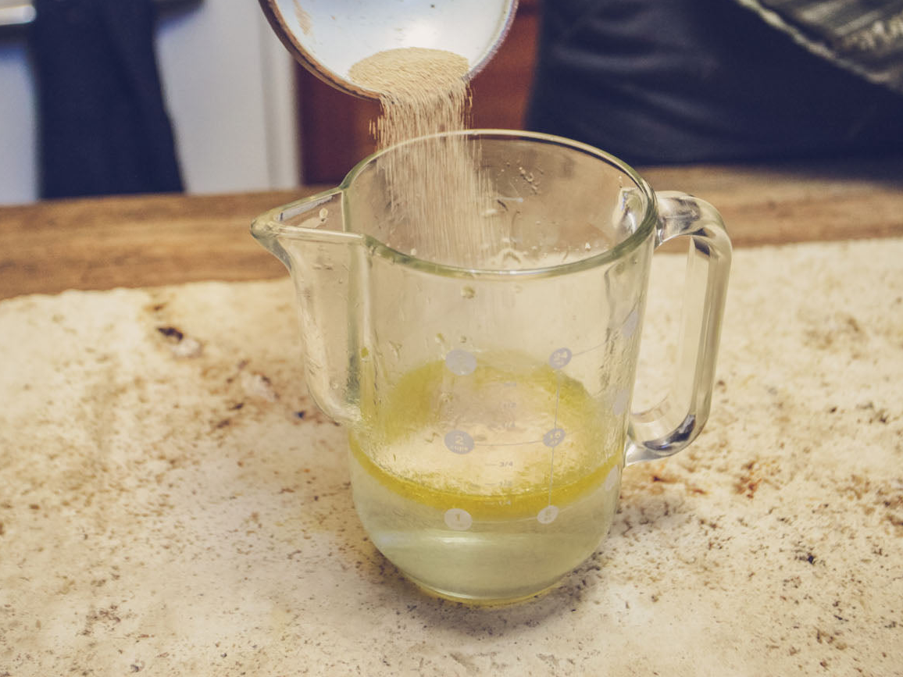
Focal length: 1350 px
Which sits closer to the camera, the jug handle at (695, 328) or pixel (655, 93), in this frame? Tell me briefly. the jug handle at (695, 328)
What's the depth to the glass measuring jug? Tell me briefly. The depth is 17.9 inches.
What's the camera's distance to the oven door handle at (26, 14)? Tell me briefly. Approximately 39.0 inches.
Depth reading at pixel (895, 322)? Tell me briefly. 25.0 inches.
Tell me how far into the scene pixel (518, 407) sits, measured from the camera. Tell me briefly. That's 18.2 inches.
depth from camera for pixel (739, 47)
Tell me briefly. Roughly 31.4 inches from the viewpoint.
